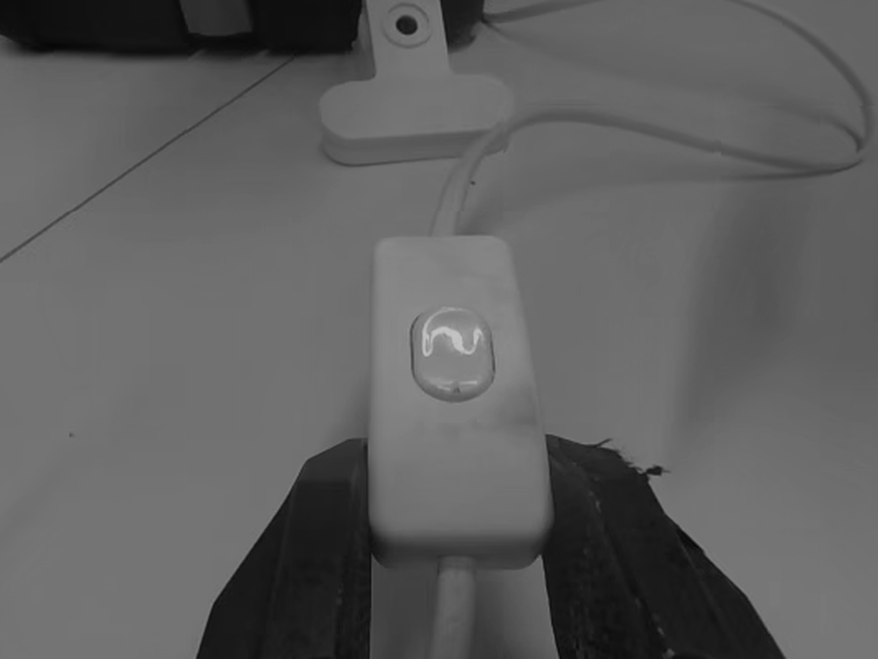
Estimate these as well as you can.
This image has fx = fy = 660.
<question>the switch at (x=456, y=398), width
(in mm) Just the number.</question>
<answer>22</answer>
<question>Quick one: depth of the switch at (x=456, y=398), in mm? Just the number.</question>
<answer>86</answer>
